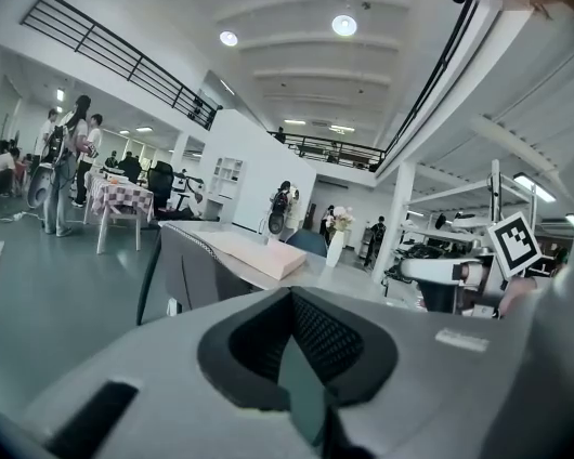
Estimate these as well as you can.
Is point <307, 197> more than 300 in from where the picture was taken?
No

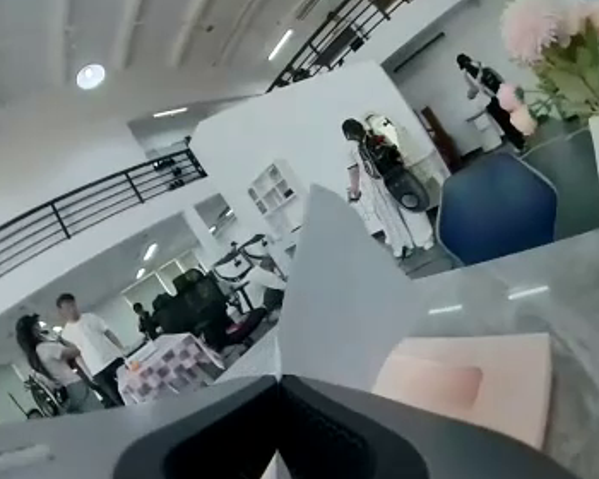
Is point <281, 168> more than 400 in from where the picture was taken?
No

